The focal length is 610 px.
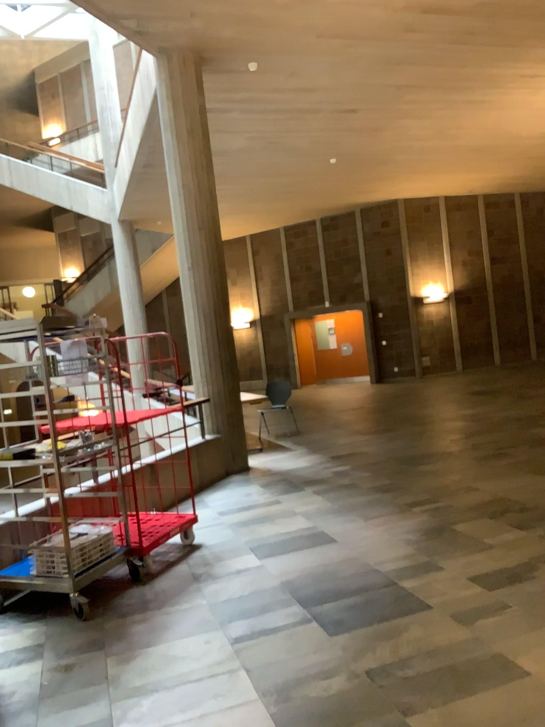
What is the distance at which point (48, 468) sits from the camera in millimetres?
4219

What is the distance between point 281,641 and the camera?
2965 millimetres

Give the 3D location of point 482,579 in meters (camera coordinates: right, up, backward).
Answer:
(1.17, -1.22, -3.40)

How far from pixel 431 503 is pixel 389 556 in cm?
109

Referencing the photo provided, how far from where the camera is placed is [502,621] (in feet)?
9.59

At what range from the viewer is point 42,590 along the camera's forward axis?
3.64 metres

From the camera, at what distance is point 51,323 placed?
4.16 meters

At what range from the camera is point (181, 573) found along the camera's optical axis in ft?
13.2

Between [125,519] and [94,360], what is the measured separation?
1.17m

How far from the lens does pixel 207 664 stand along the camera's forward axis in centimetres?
284

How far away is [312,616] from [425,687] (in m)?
0.83

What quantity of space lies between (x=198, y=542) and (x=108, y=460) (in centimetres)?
96

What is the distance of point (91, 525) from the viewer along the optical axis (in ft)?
13.6

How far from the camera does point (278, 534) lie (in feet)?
15.1

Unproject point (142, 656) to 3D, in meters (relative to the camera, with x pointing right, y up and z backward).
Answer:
(-0.65, -1.45, -3.00)

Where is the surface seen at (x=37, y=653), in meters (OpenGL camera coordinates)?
(-1.24, -1.52, -3.18)

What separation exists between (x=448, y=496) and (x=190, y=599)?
7.69ft
